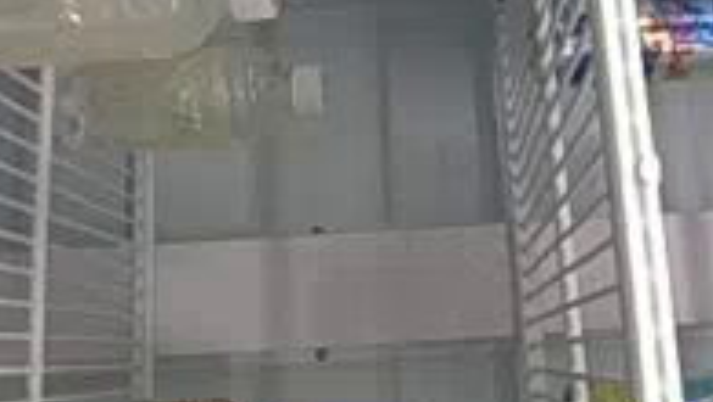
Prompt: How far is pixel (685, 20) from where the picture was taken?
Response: approximately 43.0 centimetres

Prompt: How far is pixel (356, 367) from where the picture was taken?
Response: approximately 59.7 centimetres

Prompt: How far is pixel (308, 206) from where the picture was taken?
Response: approximately 62.7 centimetres

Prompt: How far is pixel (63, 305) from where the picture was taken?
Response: approximately 59.4 centimetres

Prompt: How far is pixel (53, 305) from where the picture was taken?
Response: approximately 59.6 centimetres

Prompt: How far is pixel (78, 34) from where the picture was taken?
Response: approximately 32.6 centimetres

